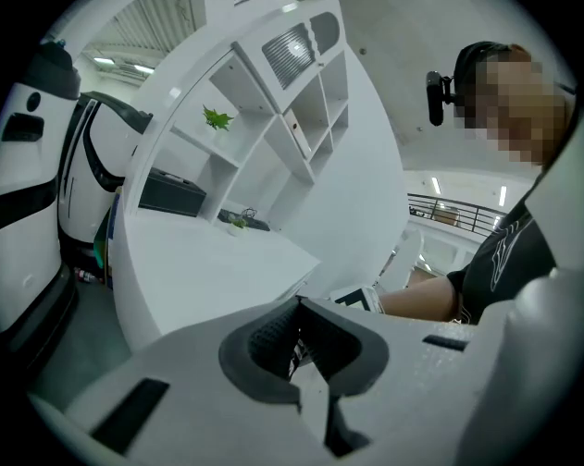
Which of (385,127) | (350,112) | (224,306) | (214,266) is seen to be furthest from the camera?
(385,127)

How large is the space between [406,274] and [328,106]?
1.768 metres

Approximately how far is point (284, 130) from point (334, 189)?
0.777 meters

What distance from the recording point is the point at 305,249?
1.297 metres

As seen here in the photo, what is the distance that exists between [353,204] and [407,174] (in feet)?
16.303

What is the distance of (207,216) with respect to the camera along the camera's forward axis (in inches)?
18.72

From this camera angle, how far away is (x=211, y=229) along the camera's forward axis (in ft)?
1.492

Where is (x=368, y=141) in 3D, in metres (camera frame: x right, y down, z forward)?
(0.809, -0.968, 1.205)

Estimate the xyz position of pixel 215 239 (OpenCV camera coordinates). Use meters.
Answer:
(-0.242, 0.022, 0.409)

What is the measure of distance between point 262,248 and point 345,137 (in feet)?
3.877

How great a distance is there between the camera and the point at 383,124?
1281 millimetres

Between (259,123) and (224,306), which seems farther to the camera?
(259,123)

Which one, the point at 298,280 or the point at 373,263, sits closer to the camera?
the point at 298,280

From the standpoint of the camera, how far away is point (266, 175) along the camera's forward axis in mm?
961

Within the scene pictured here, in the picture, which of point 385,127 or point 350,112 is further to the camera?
point 385,127

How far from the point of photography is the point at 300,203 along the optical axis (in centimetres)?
108.7

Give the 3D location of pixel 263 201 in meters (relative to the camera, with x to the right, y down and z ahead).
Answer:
(-0.225, -0.250, 1.066)

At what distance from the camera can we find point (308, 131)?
77.6cm

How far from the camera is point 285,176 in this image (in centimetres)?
110.6

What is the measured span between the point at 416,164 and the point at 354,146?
15.248 ft

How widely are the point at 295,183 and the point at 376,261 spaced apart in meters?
1.926

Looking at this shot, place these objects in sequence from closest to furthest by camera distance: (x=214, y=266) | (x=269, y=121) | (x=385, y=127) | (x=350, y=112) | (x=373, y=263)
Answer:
(x=214, y=266)
(x=269, y=121)
(x=350, y=112)
(x=385, y=127)
(x=373, y=263)

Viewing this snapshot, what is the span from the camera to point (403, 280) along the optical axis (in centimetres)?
125.3
